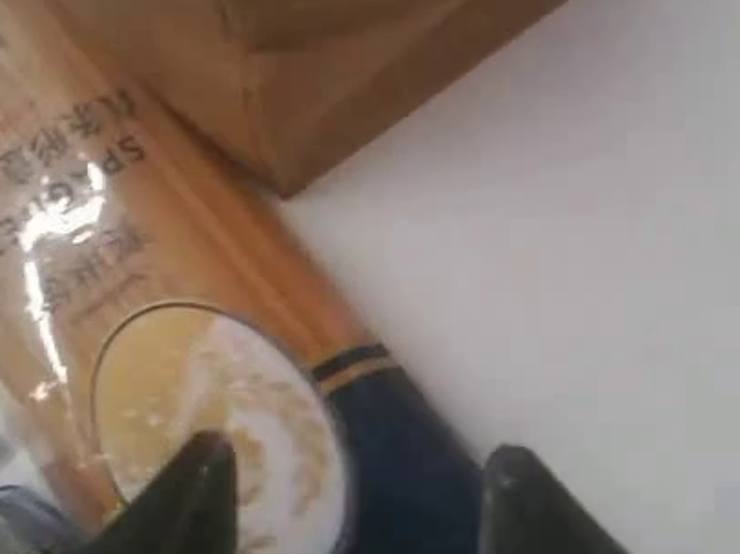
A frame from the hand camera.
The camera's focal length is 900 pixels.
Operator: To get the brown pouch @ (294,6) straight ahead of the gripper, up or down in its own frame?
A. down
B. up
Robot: B. up
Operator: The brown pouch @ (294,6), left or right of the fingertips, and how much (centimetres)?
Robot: Left: 1.2 cm
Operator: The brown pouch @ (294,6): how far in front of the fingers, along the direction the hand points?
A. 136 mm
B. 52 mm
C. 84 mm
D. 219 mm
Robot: C. 84 mm
